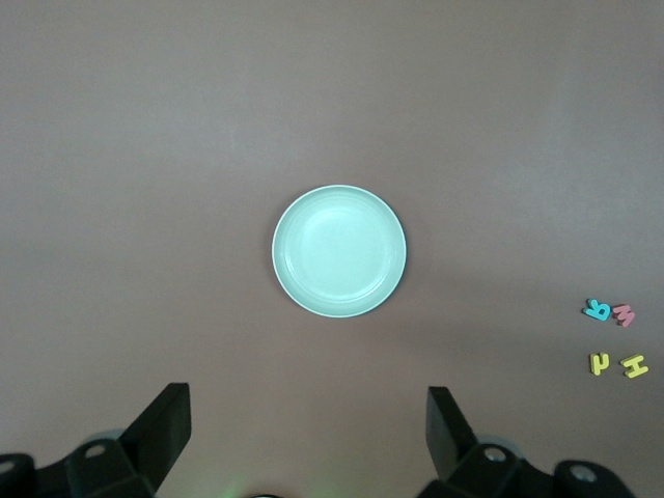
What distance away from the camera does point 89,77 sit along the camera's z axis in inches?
23.44

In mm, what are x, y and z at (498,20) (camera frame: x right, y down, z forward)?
(233, -333, 569)

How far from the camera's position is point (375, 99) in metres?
0.589

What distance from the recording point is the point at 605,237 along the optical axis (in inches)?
24.00

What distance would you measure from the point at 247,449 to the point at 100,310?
334 millimetres

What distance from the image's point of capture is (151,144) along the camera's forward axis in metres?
0.607

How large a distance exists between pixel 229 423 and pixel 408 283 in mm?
377

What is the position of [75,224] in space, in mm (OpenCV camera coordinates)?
(-409, -45, 627)

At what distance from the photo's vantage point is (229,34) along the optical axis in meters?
0.582

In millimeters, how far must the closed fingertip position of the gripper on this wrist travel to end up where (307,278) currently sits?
464

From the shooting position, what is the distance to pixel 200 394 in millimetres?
663

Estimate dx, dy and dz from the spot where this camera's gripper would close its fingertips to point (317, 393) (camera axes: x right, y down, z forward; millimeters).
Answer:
(-18, 167, 493)

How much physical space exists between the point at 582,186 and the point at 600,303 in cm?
18.5

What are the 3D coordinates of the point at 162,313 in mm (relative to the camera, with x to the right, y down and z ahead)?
(-278, 97, 645)

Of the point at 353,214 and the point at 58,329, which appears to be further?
the point at 58,329

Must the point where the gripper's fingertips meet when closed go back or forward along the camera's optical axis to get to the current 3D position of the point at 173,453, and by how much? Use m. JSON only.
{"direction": "back", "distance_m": 0.031}

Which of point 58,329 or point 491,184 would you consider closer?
point 491,184

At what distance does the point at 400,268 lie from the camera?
599mm

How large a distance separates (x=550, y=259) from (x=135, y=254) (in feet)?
2.125

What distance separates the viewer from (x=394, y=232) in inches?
23.66

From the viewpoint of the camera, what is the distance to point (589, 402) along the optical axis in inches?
25.53

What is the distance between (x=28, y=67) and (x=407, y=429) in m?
0.812

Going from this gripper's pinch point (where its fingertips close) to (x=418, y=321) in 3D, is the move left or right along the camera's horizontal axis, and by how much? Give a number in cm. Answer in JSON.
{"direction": "right", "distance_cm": 14.2}

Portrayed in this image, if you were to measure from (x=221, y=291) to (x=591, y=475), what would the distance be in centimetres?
59.4
